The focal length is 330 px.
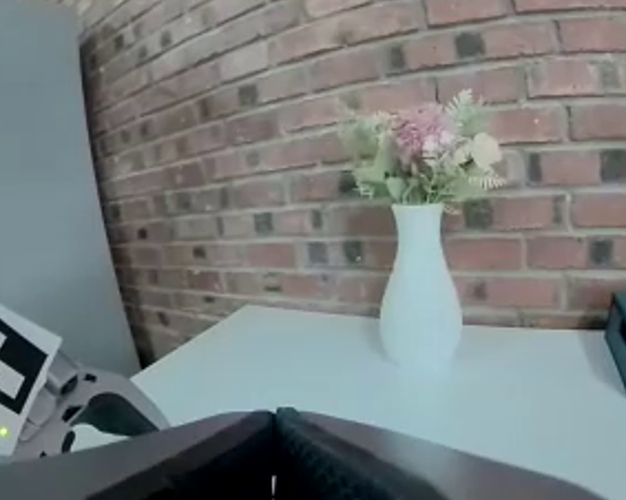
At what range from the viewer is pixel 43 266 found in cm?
61.1

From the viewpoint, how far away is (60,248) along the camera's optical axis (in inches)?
25.58

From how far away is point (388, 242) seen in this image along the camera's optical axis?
0.542 metres

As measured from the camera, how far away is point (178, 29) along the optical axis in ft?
1.932

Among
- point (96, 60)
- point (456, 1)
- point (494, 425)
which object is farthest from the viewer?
point (96, 60)

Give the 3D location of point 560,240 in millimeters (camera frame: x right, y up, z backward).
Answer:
(359, 13, -432)

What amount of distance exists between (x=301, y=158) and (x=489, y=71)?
1.054 feet

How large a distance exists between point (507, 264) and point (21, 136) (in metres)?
0.965

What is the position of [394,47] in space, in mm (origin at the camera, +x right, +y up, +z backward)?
(128, 302, -453)

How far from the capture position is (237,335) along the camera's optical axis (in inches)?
22.46

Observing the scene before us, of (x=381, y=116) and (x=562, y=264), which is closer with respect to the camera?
(x=381, y=116)

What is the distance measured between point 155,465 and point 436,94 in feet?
1.715

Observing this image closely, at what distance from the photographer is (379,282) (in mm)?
565

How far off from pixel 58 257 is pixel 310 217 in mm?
591

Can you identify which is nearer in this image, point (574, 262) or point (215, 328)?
point (574, 262)

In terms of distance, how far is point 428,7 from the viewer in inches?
16.37

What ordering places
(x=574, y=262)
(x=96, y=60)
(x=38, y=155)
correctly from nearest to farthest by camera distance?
1. (x=574, y=262)
2. (x=38, y=155)
3. (x=96, y=60)

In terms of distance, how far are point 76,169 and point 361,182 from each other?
2.276ft

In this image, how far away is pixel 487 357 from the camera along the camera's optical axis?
41.9 centimetres

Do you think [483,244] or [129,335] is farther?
[129,335]

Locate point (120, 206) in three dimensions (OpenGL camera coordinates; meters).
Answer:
(-0.520, 0.117, -0.810)

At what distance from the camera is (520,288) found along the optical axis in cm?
47.3

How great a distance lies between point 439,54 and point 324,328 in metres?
0.467
